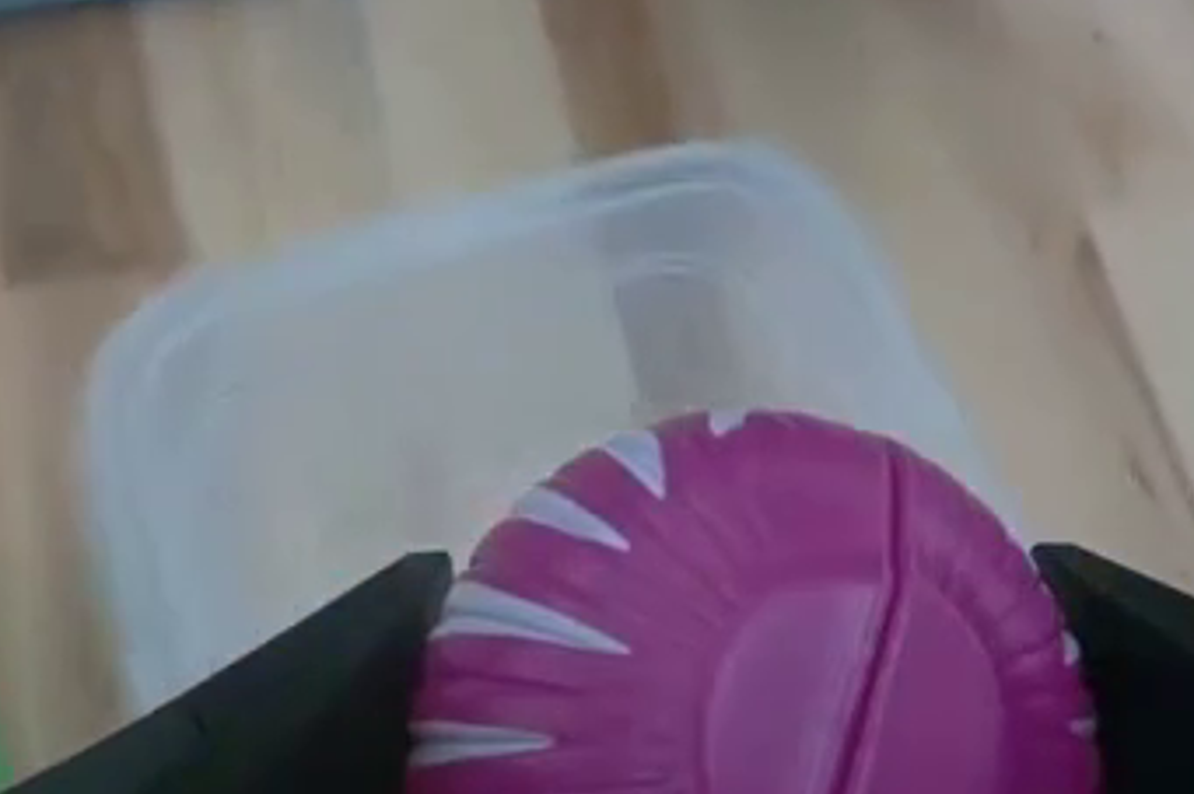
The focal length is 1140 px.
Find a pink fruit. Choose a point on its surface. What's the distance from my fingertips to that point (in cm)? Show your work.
Where the fingertips would meet: pixel (745, 588), depth ≈ 10.9 cm
Pink fruit: pixel (758, 757), depth ≈ 7.7 cm
Ahead = object depth - fingertip depth = 7.7 - 10.9 = -3.2 cm
Right of the fingertips ≈ -0.2 cm
Down from the fingertips ≈ 0.6 cm
Distance = sqrt(ahead^2 + right^2 + down^2) = sqrt((-3.2)^2 + (-0.2)^2 + 0.6^2) = 3.3 cm
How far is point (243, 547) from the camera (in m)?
0.235
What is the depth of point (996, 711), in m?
0.080
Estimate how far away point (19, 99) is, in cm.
25.8
